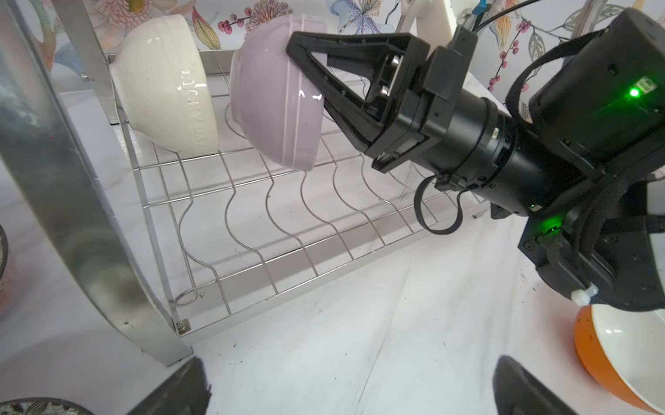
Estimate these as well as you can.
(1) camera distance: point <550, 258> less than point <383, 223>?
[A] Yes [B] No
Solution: [A] Yes
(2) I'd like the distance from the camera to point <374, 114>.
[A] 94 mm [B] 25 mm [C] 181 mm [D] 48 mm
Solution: [C] 181 mm
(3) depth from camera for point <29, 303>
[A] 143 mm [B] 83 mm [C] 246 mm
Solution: [C] 246 mm
